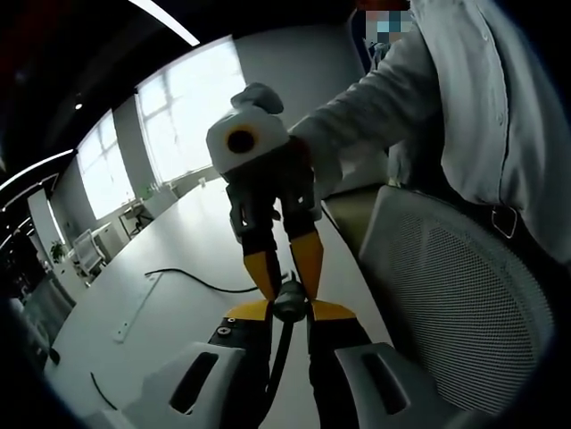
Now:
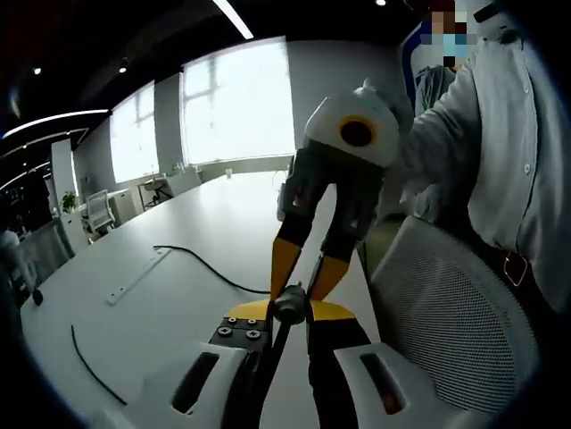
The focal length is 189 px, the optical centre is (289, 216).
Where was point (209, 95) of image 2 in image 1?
[167, 110]
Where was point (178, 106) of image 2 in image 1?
[140, 128]
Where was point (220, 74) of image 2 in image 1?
[174, 87]
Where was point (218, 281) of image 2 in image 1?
[212, 293]
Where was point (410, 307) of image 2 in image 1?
[405, 277]
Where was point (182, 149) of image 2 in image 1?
[152, 170]
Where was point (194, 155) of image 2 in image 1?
[165, 172]
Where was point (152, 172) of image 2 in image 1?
[128, 199]
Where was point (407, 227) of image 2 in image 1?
[383, 198]
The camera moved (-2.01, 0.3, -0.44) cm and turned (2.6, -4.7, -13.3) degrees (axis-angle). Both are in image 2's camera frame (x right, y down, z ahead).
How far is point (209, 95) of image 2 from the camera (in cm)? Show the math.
In image 1: (167, 110)
Lens distortion: too large to triangulate
Depth by eye ≈ 219.7 cm
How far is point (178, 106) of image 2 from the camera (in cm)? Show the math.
In image 1: (140, 128)
Lens distortion: too large to triangulate
Depth by eye ≈ 226.4 cm
